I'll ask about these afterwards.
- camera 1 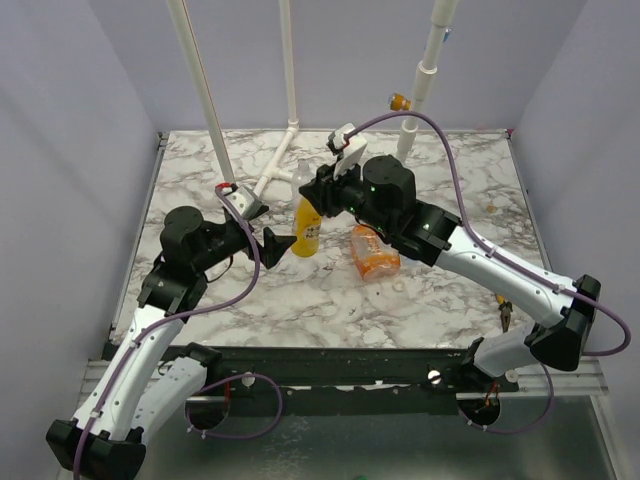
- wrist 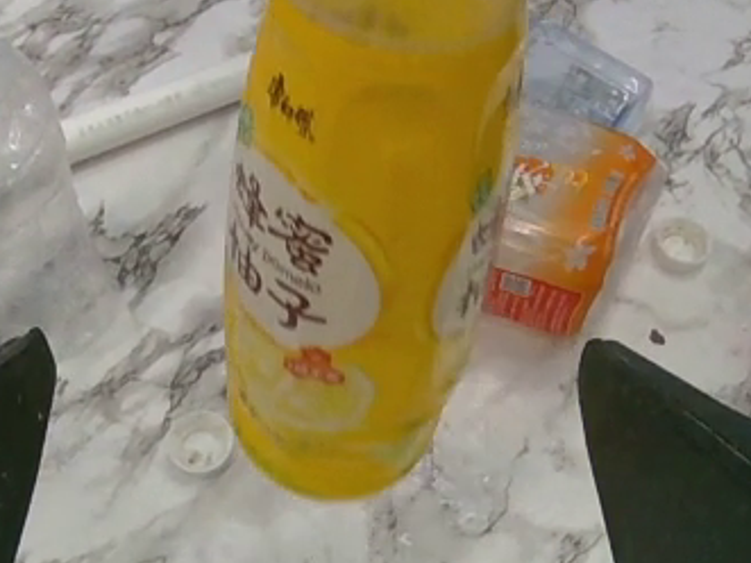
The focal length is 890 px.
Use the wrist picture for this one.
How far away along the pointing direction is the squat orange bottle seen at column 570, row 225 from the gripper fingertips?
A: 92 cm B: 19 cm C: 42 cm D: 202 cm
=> B
